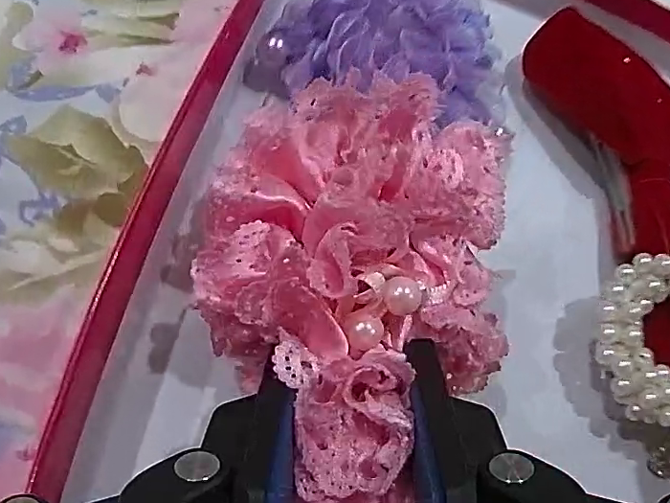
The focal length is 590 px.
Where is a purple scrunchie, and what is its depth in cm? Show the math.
Location: (396, 12)
Edge pixels: (283, 9), (492, 47)
Span in the image = √((492 - 283)² + (47 - 9)²) = 212 px
Physical span ≈ 6.4 cm
Distance from the camera = focal length × physical span / span in the image = 590 × 6.4 / 212 = 17.8 cm
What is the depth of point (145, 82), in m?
0.171
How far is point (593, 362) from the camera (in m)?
0.160
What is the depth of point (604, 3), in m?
0.214
